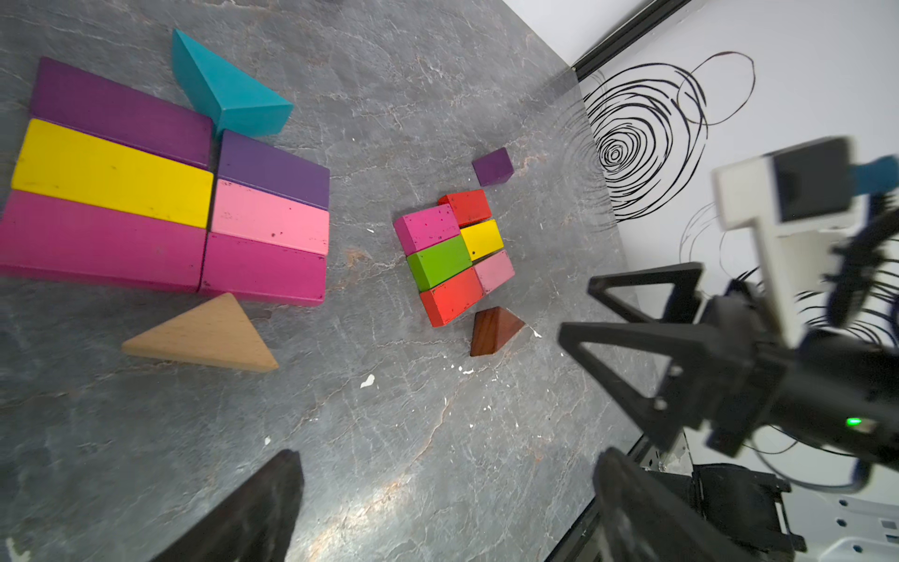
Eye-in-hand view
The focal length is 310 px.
(1) What is the depth value of the brown triangle at x=497, y=324? (Unit: cm)
Solution: 27.4cm
(2) Estimate the camera's range to the teal triangle at x=226, y=94. (Unit: cm)
Solution: 16.4cm
(3) As viewed from the wrist camera, by how much is the tan triangle at x=210, y=336 above or below the gripper's line? (Unit: cm)
Solution: Up 0.7cm
(4) Is the target, the brown triangle at x=497, y=324, left or right of where the fingers are?
Solution: Right
(5) Am I to the right of the tan triangle at x=210, y=336, meaning I should slide left? (Y/N)
Solution: Y
(6) Quick one: lateral offset from the jaws to the teal triangle at x=226, y=94? (Unit: cm)
Solution: Left 11.5cm
